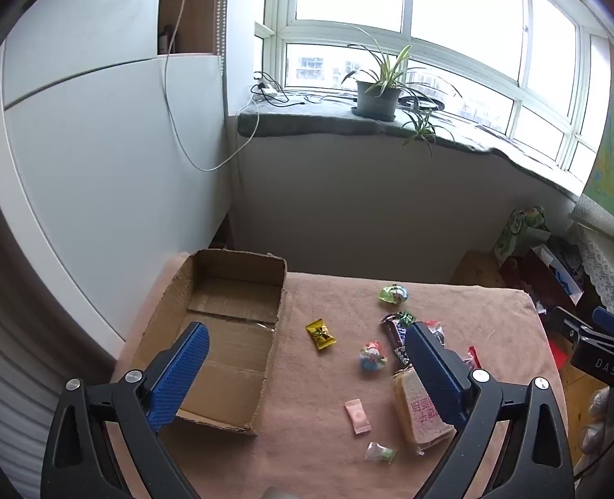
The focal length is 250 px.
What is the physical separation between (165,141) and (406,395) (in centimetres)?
57.2

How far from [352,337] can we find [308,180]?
1.803 ft

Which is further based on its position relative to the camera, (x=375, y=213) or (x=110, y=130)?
(x=375, y=213)

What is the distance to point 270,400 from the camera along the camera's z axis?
275mm

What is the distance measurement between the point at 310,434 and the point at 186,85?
657 mm

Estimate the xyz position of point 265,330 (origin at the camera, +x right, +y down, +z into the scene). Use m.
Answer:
(-0.061, 0.119, 0.348)

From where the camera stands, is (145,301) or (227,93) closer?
(145,301)

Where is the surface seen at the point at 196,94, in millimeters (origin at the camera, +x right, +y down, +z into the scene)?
(-257, -365, 455)

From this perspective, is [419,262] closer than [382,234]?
No

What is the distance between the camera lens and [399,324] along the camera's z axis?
0.353 meters

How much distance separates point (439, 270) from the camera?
997 millimetres

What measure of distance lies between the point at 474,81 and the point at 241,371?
5.765ft

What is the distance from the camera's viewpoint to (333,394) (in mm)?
285

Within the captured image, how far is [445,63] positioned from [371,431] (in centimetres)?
163.4

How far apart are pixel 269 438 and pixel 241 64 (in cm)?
95.5

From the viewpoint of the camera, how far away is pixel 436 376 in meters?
0.074

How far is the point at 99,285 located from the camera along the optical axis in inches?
10.36

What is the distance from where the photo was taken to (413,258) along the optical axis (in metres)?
0.959

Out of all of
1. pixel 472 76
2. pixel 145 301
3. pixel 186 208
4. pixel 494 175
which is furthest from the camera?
pixel 472 76

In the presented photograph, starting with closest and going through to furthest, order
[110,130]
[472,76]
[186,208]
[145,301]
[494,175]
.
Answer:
[110,130], [145,301], [186,208], [494,175], [472,76]

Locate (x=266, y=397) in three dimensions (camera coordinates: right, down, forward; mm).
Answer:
(-52, 192, 277)

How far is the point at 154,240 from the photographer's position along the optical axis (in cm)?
41.1

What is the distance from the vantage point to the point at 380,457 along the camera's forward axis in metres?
0.214
